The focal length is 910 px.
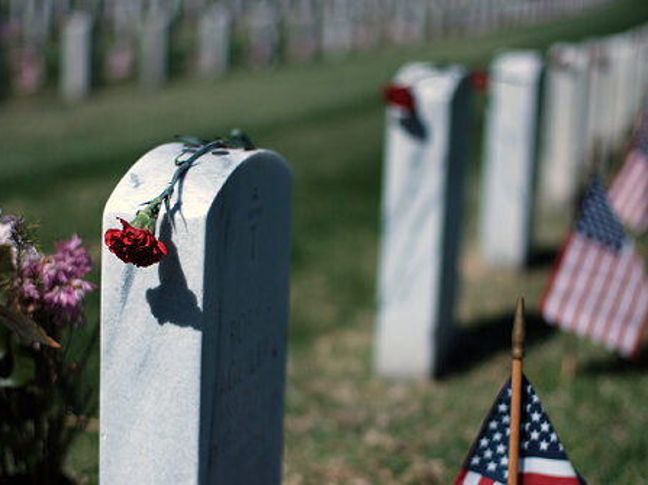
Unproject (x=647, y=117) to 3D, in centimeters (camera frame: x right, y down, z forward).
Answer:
(348, -134, 989)

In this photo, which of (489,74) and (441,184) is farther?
(489,74)

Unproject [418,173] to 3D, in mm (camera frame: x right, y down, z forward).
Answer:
(560, -414, 5412)

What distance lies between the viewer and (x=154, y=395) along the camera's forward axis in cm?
265

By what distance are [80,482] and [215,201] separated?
152 centimetres

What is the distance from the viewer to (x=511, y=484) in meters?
2.65

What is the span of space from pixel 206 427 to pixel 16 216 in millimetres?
907

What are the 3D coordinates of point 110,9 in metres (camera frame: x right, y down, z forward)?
(-5.02, -5.50, 21.19)

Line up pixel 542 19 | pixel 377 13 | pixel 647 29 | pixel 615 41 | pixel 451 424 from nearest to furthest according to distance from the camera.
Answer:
pixel 451 424
pixel 615 41
pixel 647 29
pixel 377 13
pixel 542 19

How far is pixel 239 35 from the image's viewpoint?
2185 centimetres

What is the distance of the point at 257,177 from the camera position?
2967mm

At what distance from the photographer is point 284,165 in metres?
3.26

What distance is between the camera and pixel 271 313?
3.28m

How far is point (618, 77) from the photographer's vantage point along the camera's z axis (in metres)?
12.3

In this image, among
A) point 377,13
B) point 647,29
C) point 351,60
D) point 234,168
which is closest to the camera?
point 234,168

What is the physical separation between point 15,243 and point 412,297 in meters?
3.06

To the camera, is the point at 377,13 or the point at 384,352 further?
the point at 377,13

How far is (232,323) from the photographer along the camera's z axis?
2.88 metres

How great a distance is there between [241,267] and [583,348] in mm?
3625

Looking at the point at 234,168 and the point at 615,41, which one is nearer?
the point at 234,168

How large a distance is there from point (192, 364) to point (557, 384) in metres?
3.24

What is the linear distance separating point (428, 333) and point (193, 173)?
310 centimetres

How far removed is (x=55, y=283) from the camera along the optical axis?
287 cm
